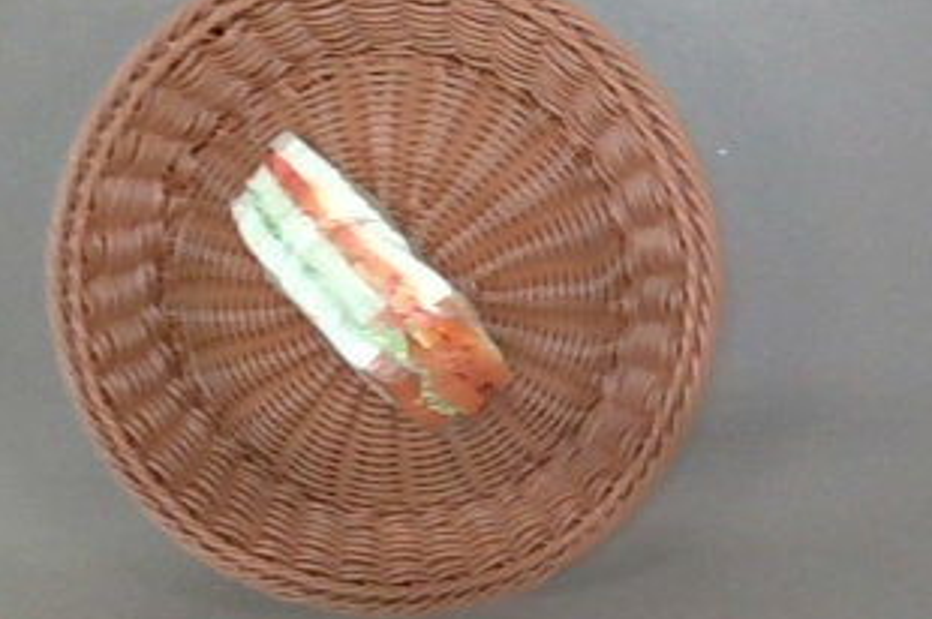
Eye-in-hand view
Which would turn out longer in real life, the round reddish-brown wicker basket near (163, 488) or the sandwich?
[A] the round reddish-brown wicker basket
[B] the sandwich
[A] the round reddish-brown wicker basket
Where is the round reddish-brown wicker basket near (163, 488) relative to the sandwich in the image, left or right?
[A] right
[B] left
[B] left
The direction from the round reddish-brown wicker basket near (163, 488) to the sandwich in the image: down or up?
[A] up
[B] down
[A] up
